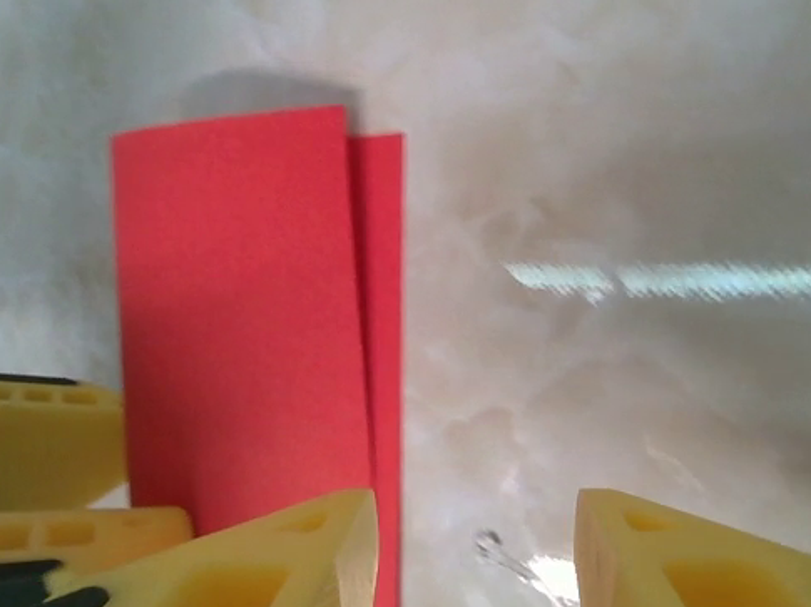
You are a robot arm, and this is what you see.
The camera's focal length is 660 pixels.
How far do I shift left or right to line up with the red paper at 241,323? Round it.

Best guess: 6 cm left.

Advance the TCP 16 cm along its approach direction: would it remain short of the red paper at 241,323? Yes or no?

no

